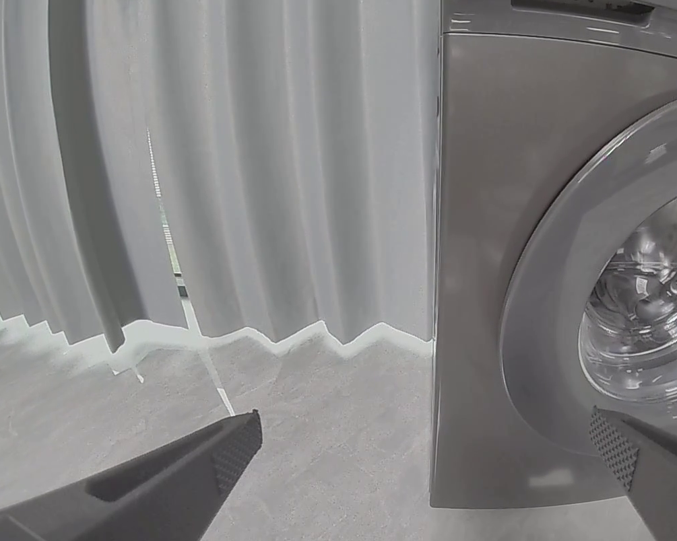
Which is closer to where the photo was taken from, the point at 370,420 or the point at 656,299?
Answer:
the point at 656,299
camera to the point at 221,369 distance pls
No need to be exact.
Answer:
98 centimetres
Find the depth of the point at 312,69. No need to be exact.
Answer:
70 centimetres
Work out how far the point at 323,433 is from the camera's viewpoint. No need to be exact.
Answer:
76 centimetres
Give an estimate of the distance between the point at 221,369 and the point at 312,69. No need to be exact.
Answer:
81 centimetres
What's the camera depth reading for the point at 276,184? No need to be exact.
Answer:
88 centimetres
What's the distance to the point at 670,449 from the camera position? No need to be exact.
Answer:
5 centimetres
